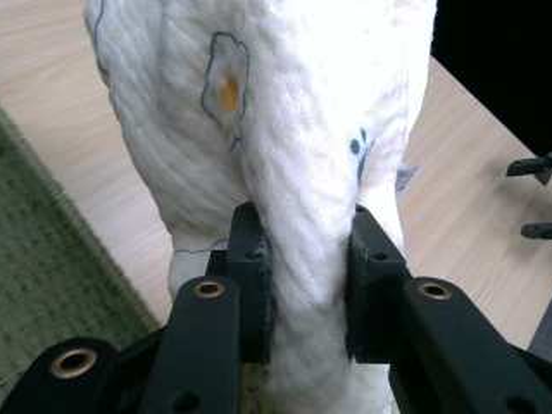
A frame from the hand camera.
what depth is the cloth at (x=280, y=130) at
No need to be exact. 8 centimeters
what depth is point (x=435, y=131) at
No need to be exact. 49 centimeters
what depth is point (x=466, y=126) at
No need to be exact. 52 centimeters
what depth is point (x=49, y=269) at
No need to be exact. 26 centimeters
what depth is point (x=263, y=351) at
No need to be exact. 8 centimeters
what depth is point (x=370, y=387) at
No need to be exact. 10 centimeters
